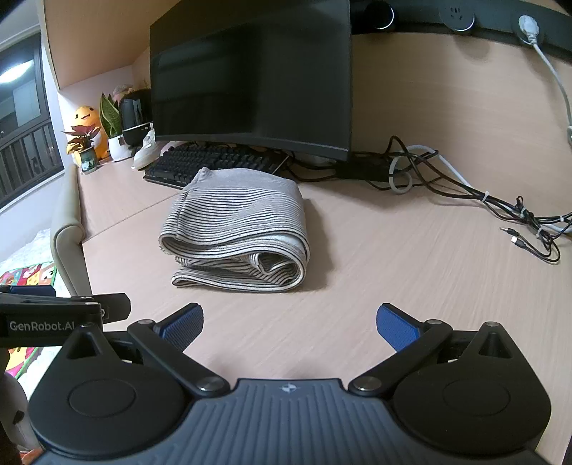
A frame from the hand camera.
I'd like to know the distance between the striped garment at (240, 229) and the spot at pixel (198, 351). Approximately 4.9 inches.
Along the viewing direction, how far away is the striped garment at (240, 229)? Approximately 10.4 inches.
What's the depth of the spot at pixel (77, 189) in this frame? Approximately 27.5 inches.
Need depth of the spot at pixel (386, 162) from the camera. Approximately 17.9 inches.
For this image, is the camera closer to the spot at pixel (198, 351) or not, when compared with the spot at pixel (233, 114)? Reply YES or NO. YES.
Report the depth value at the spot at pixel (259, 28). Approximately 12.7 inches.
I'd like to know the distance between the spot at pixel (77, 189) and the spot at pixel (233, 114). Approximately 27.2 inches.
Which is farther out, the spot at pixel (249, 59) or the spot at pixel (128, 225)? The spot at pixel (128, 225).
